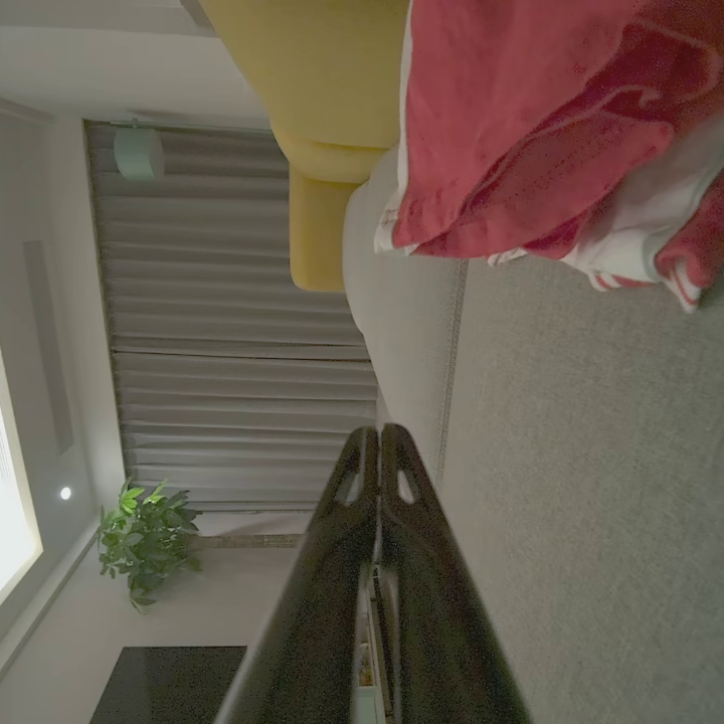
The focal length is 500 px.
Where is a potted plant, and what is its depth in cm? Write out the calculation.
Pixel: (147, 537)
Edges: (102, 572), (185, 507)
Apparent span = sqrt((185 - 102)**2 + (572 - 507)**2) = 105 px
Real span ~ 69.9 cm
Depth = focal length * real span / apparent span = 500 * 69.9 / 105 = 332.9 cm
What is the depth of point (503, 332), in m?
0.292
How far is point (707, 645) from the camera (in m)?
0.142
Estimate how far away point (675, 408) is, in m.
0.155
